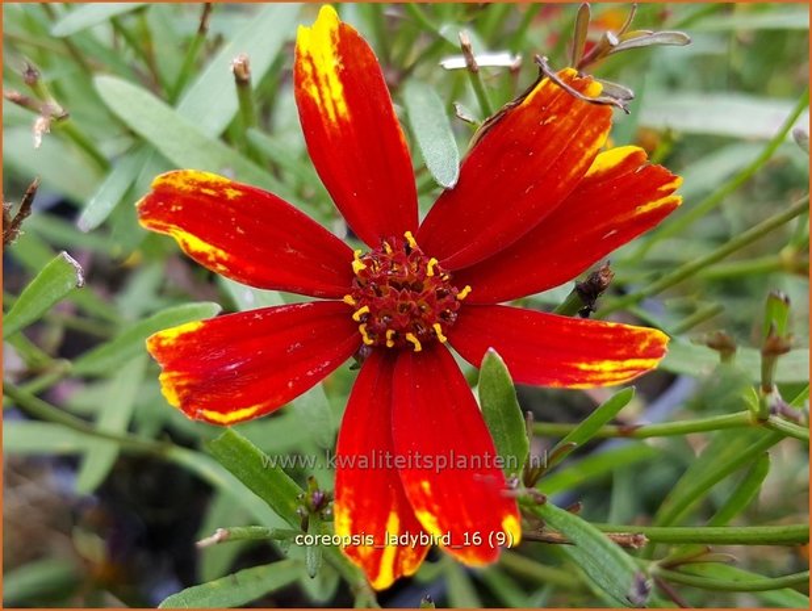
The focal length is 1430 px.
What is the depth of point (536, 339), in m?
0.105
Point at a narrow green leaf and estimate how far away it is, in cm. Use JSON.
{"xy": [176, 133], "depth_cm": 12.1}
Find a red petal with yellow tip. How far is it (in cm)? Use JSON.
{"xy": [354, 129], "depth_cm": 10.6}
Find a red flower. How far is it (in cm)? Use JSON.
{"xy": [410, 291], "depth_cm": 11.1}
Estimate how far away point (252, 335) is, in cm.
10.4
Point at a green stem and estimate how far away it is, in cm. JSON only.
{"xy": [652, 430], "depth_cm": 11.0}
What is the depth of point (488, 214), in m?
0.108
